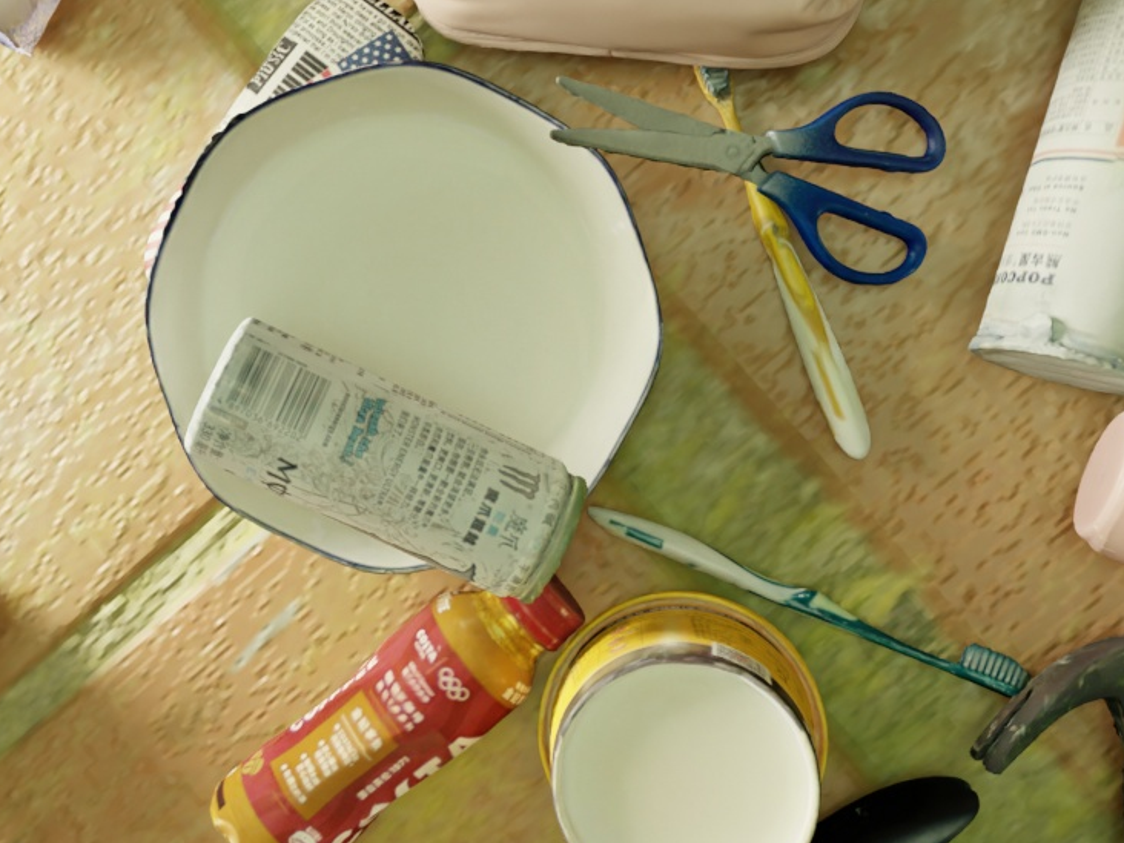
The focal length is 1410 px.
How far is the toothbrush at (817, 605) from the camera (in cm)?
58.4
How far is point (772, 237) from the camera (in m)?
0.576
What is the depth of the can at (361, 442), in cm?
54.0
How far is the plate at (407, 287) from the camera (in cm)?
58.2
